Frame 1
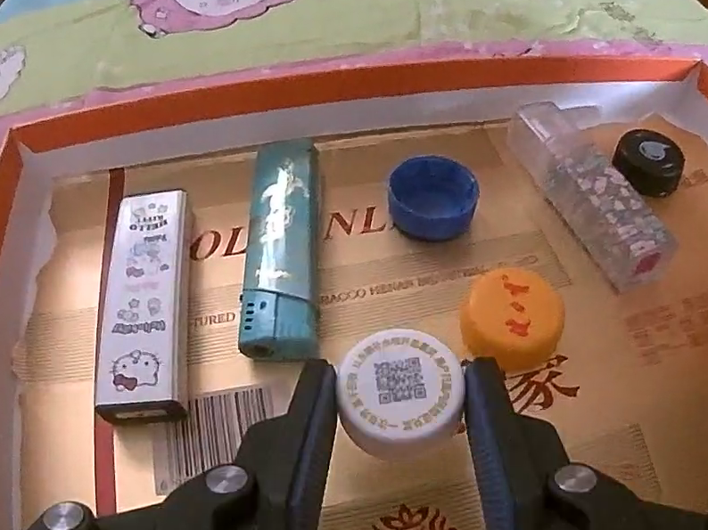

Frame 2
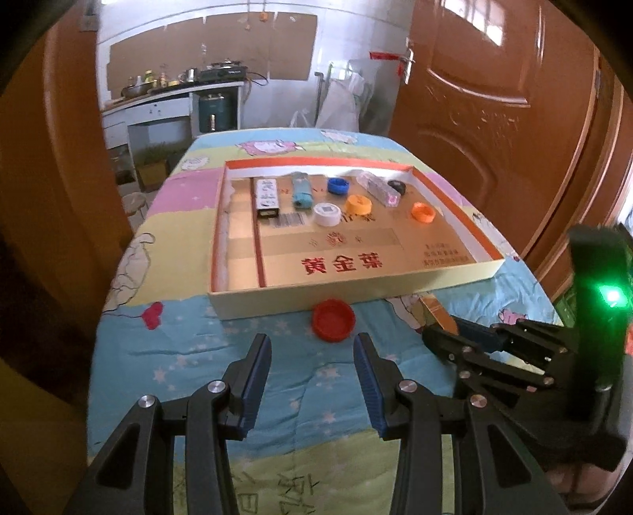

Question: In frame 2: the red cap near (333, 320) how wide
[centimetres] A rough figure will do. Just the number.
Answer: 3

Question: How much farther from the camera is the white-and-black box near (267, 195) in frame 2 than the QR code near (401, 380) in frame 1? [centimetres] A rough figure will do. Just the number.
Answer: 14

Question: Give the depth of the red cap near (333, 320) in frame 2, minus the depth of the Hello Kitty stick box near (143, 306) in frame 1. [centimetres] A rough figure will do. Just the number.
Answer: 3

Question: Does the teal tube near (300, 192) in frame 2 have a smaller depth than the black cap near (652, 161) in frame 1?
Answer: Nope

